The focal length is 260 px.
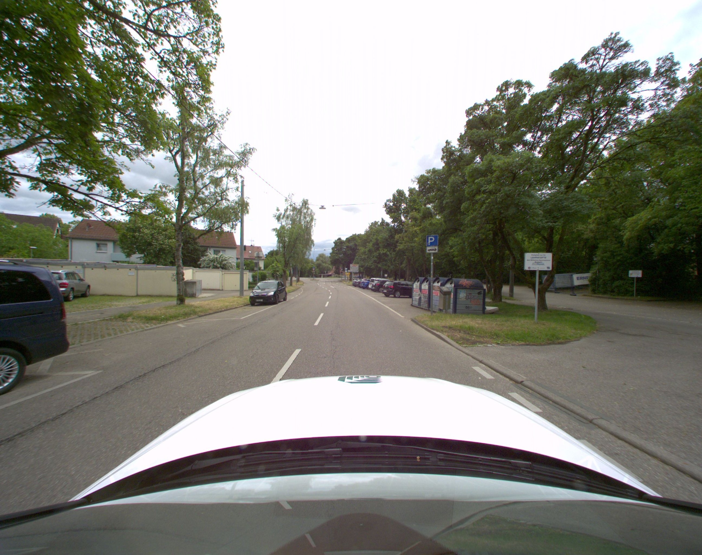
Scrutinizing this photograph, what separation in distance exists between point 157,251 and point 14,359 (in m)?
35.6

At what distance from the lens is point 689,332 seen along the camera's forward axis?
24.5 feet

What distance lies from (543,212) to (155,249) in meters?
38.6

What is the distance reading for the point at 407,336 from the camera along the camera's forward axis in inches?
271

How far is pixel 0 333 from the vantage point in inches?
145

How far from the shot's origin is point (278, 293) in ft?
57.1

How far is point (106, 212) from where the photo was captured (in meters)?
9.24

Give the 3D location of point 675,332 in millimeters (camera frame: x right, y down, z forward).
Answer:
(8927, 1559, 7336)

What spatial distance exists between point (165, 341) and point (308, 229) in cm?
3671

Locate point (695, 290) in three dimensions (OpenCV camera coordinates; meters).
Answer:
(24.97, 1.07, 19.29)

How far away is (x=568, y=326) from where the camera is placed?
741cm

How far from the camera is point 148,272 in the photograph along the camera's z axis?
1870 centimetres

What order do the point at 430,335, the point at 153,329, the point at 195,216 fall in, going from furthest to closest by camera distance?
the point at 195,216 → the point at 153,329 → the point at 430,335

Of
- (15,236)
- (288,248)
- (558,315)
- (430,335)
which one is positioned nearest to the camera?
(430,335)

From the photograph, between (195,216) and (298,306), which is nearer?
(195,216)

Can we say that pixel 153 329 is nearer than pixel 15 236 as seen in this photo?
Yes

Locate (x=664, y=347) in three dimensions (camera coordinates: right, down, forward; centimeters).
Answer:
(670, 154, 571)

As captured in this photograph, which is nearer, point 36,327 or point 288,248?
point 36,327

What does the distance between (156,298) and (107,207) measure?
1240 centimetres

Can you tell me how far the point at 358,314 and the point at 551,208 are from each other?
823 cm

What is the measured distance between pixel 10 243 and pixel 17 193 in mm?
58135

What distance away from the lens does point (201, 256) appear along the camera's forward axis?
4036 cm

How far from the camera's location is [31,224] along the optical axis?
56885 millimetres
